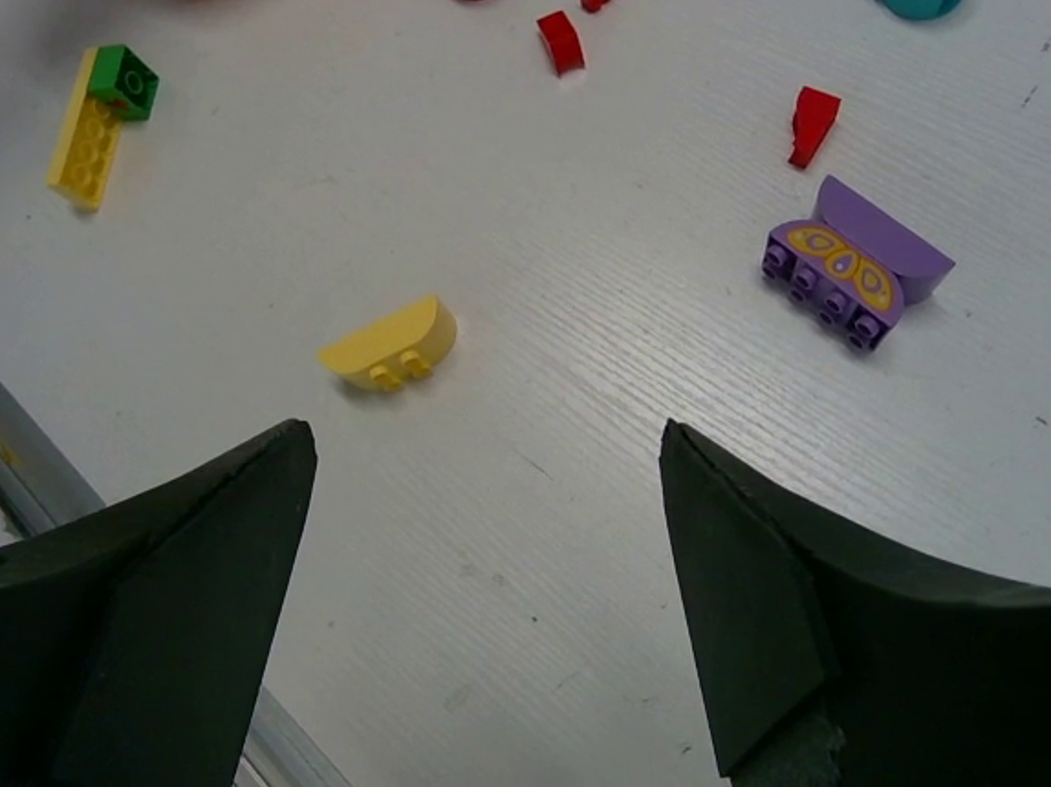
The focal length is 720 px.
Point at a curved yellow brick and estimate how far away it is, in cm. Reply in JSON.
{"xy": [400, 346], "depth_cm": 32.9}
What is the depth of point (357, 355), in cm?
33.2
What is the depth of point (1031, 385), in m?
0.295
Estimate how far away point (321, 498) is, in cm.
34.8
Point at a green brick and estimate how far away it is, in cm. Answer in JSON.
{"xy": [123, 81], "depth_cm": 43.1}
